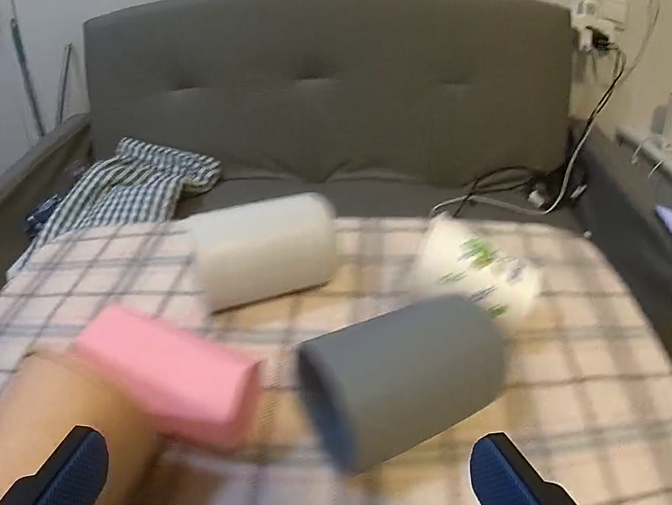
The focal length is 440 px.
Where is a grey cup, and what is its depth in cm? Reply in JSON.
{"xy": [383, 384], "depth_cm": 18.5}
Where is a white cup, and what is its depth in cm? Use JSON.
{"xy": [462, 263], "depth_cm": 26.0}
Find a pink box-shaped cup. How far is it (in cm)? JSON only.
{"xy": [199, 391], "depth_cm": 20.6}
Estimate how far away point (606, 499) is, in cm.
18.2
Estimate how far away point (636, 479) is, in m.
0.185
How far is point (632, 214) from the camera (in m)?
0.584
